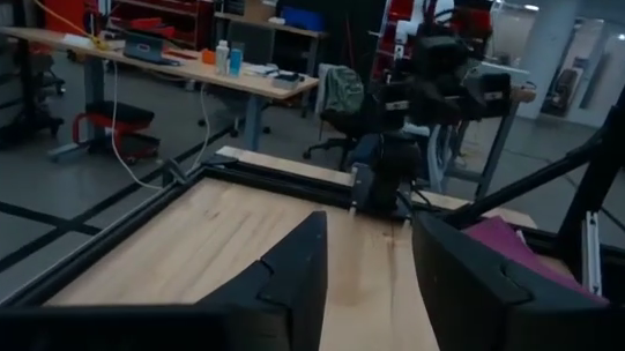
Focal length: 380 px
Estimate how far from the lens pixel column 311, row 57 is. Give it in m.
4.574 m
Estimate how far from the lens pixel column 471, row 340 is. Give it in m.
0.069 m
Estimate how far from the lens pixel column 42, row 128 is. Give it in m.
3.154 m
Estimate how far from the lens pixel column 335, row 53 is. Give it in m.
4.774 m
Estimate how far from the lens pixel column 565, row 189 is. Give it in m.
3.468 m
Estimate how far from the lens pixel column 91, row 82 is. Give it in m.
3.169 m
